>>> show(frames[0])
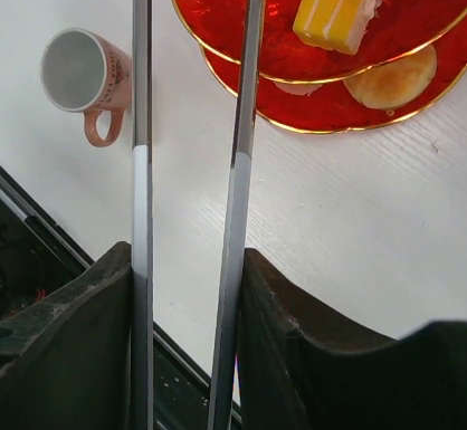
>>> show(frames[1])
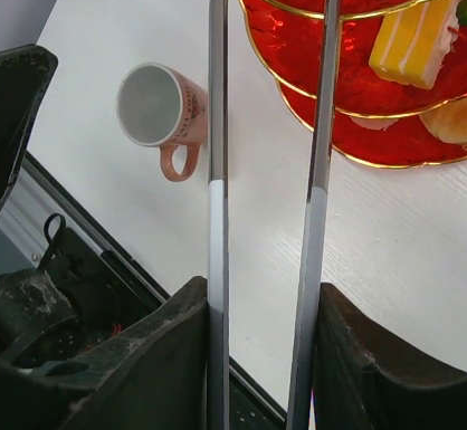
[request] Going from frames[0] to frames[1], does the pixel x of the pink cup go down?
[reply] no
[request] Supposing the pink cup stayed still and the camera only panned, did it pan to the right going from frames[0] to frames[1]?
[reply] no
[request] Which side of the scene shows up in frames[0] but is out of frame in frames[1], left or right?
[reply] right
